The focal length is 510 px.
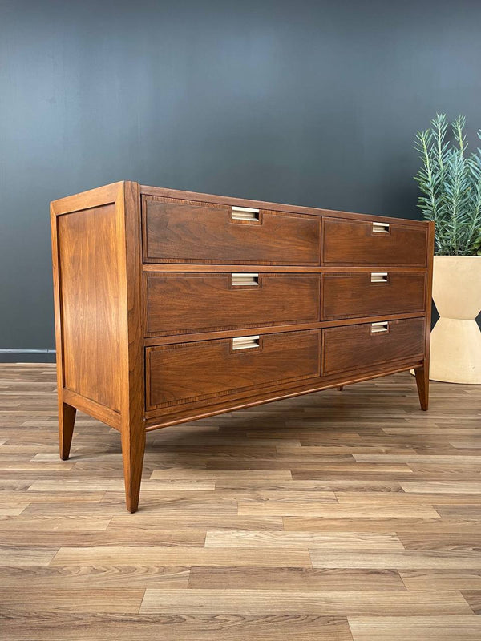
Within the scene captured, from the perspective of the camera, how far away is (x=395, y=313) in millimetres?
1818

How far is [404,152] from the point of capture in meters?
2.70

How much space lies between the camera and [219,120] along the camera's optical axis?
2629 millimetres

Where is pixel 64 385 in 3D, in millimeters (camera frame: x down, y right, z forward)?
(182, -490, 1408)

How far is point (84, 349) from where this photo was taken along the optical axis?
130cm

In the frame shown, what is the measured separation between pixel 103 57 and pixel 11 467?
213 centimetres

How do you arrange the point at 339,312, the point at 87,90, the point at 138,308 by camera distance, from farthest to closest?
the point at 87,90
the point at 339,312
the point at 138,308

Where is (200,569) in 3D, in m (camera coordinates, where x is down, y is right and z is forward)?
(0.45, -0.07, 0.92)

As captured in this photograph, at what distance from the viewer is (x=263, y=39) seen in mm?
2598

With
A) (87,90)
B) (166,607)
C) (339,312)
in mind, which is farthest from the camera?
(87,90)

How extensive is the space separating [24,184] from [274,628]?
254 cm

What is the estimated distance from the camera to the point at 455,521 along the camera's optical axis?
1.11 metres

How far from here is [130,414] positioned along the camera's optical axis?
1.12 meters

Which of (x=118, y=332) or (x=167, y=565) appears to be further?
(x=118, y=332)

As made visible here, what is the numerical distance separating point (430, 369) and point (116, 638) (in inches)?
79.1

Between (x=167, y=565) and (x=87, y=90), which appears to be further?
(x=87, y=90)

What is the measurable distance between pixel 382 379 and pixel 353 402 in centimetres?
49

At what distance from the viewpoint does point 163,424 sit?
120 centimetres

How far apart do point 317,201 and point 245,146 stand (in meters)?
0.48

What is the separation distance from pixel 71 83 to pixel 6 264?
1.00 m

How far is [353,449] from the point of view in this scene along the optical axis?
5.02 feet

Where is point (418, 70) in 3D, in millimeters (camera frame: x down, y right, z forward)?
(-1316, 936, 2664)

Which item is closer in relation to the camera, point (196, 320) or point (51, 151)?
point (196, 320)
